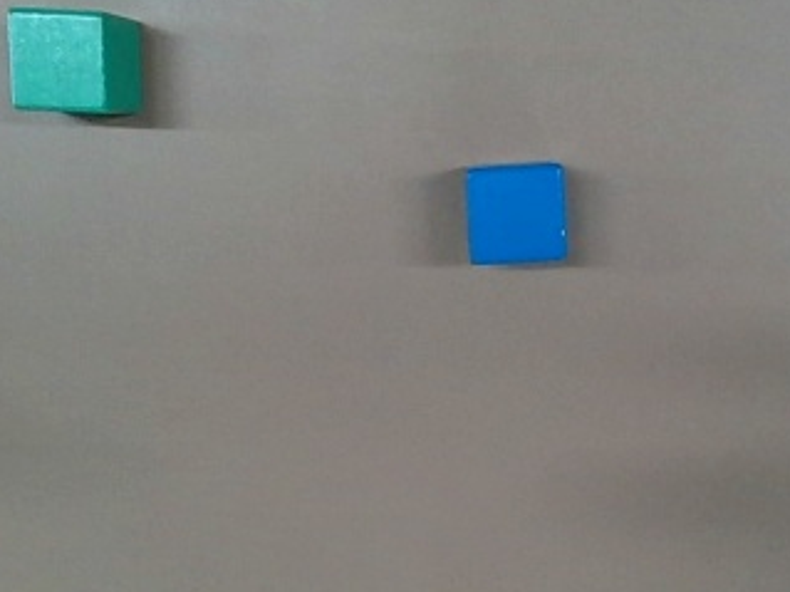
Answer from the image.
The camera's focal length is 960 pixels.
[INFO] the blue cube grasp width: 5.0 centimeters
